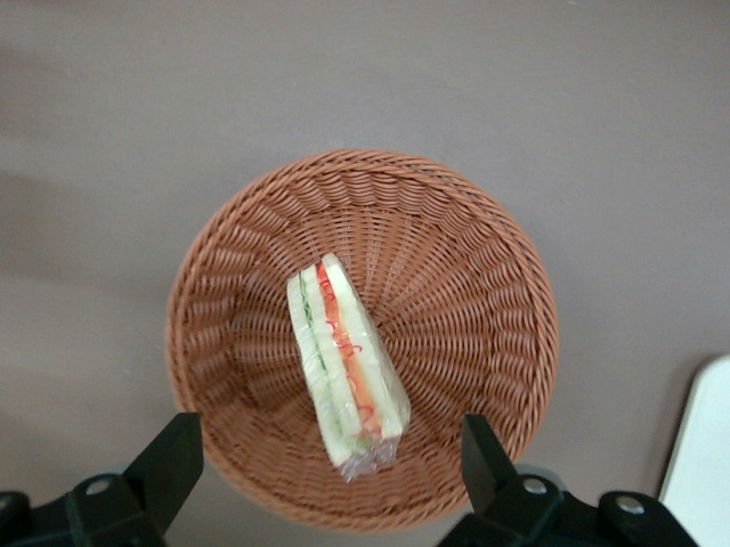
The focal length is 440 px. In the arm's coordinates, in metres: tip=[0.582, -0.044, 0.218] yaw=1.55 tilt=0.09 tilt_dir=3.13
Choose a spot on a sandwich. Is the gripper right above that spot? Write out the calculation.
Sandwich: pixel (346, 365)
Spot straight below the gripper: (348, 345)
Error right in the picture ≈ -0.002 m
Error up in the picture ≈ -0.011 m
Picture right, in the arm's axes = (cos(yaw), sin(yaw)) = (cos(1.55), sin(1.55)) = (0.021, 1.000)
Picture up, in the arm's axes = (-sin(yaw), cos(yaw)) = (-1.000, 0.021)
Move = error right * picture right + error up * picture up = -0.002 * (0.021, 1.000) + (-0.011) * (-1.000, 0.021) = (0.011, -0.002) m
Target = tip + move = (0.582, -0.044) + (0.011, -0.002) = (0.593, -0.046) m
Length of the move = sqrt(0.011^2 + (-0.002)^2) = 0.011 m
Lined up (within 0.02 m)? 0.011 < 0.02, so yes
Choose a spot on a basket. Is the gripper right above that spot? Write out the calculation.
Basket: pixel (478, 298)
Spot straight below the gripper: (348, 345)
Error right in the picture ≈ 0.105 m
Error up in the picture ≈ 0.021 m
Picture right, in the arm's axes = (cos(yaw), sin(yaw)) = (cos(1.55), sin(1.55)) = (0.021, 1.000)
Picture up, in the arm's axes = (-sin(yaw), cos(yaw)) = (-1.000, 0.021)
Move = error right * picture right + error up * picture up = 0.105 * (0.021, 1.000) + 0.021 * (-1.000, 0.021) = (-0.019, 0.105) m
Target = tip + move = (0.582, -0.044) + (-0.019, 0.105) = (0.563, 0.061) m
Length of the move = sqrt((-0.019)^2 + 0.105^2) = 0.107 m
Lined up (within 0.02 m)? 0.107 >= 0.02, so no
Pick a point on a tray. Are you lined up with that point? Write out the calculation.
Tray: pixel (705, 455)
Spot straight below the gripper: (348, 345)
Error right in the picture ≈ 0.312 m
Error up in the picture ≈ -0.125 m
Picture right, in the arm's axes = (cos(yaw), sin(yaw)) = (cos(1.55), sin(1.55)) = (0.021, 1.000)
Picture up, in the arm's axes = (-sin(yaw), cos(yaw)) = (-1.000, 0.021)
Move = error right * picture right + error up * picture up = 0.312 * (0.021, 1.000) + (-0.125) * (-1.000, 0.021) = (0.132, 0.309) m
Target = tip + move = (0.582, -0.044) + (0.132, 0.309) = (0.714, 0.265) m
Length of the move = sqrt(0.132^2 + 0.309^2) = 0.336 m
Lined up (within 0.02 m)? 0.336 >= 0.02, so no
